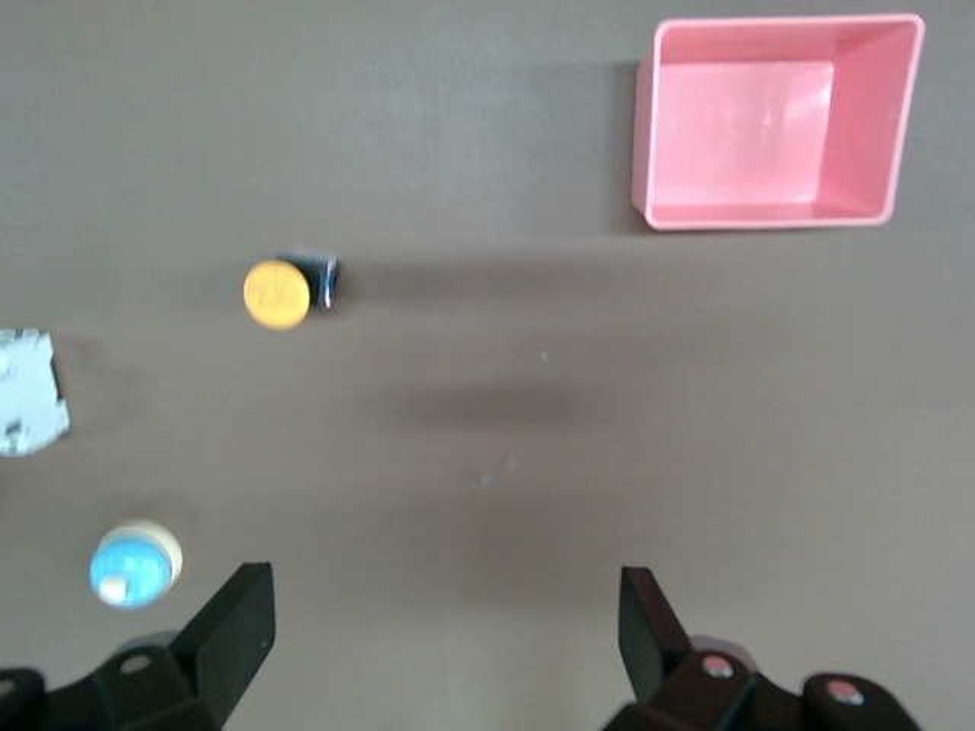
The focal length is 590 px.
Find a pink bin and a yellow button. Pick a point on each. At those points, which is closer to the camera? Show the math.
Pink bin: pixel (770, 125), depth ≈ 39.3 cm
Yellow button: pixel (276, 288), depth ≈ 34.2 cm
Depths: 34.2 < 39.3
Closer: yellow button
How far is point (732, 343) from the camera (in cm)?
43.7
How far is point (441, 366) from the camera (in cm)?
44.0
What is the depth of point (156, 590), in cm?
45.7
